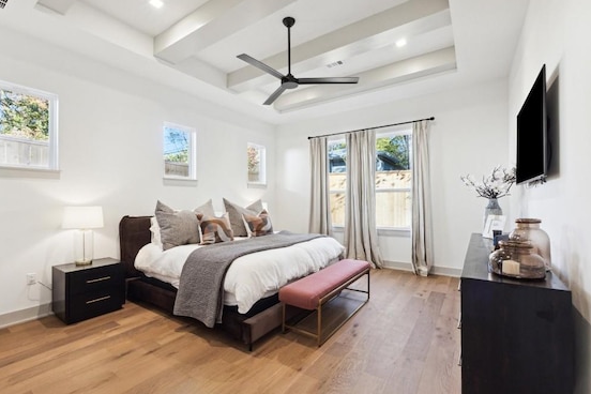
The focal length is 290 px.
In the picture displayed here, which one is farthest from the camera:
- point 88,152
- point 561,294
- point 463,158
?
point 463,158

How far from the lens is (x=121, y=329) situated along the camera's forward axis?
2.65m

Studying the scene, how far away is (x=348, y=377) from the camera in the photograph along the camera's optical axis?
1967 mm

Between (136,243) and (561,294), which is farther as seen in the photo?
(136,243)

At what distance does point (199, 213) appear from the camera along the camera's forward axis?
3.70 meters

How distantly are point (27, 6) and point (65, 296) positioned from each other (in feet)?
8.32

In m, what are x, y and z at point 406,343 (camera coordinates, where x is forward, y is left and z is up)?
(2.43, -0.92, -1.22)

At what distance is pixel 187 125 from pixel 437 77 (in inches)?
141

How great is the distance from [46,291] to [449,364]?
3745mm

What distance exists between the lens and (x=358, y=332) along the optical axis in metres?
2.62

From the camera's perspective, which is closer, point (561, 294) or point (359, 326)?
point (561, 294)

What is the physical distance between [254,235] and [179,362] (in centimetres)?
209

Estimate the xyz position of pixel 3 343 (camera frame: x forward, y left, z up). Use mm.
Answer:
(2364, 2419, -1213)

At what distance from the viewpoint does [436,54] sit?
3757 millimetres

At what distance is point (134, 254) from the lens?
3.48m

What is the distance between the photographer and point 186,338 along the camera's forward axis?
97.5 inches

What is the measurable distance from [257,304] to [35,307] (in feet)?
7.53

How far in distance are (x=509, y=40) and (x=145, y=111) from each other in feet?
13.9

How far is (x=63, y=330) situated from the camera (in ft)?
8.57

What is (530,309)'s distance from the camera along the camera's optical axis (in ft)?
4.47

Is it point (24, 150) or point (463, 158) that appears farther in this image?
point (463, 158)

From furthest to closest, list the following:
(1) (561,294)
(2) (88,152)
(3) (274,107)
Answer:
1. (3) (274,107)
2. (2) (88,152)
3. (1) (561,294)

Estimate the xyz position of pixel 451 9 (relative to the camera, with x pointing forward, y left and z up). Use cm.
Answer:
(250, -129, 156)
